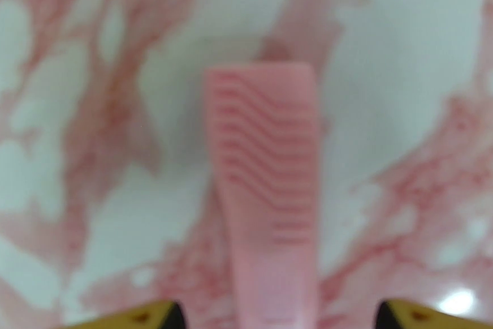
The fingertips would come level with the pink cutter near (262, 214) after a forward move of 4.0 cm.
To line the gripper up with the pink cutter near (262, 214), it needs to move 0.8 cm to the left.
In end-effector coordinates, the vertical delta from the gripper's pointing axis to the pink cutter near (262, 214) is 0.5 cm up.
